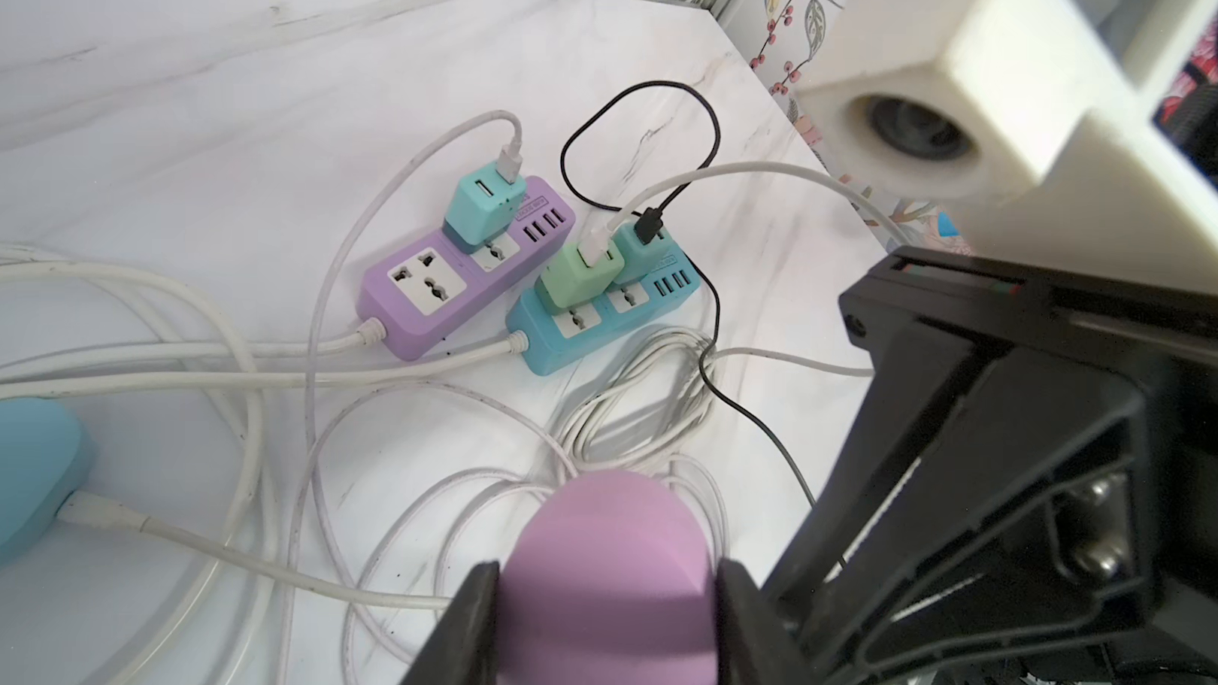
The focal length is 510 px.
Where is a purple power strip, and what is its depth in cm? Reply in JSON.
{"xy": [430, 286], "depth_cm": 30.4}
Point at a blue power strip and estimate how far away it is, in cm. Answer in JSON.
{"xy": [565, 335], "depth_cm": 32.6}
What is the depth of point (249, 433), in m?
0.240
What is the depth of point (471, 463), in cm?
28.9
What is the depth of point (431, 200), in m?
0.365
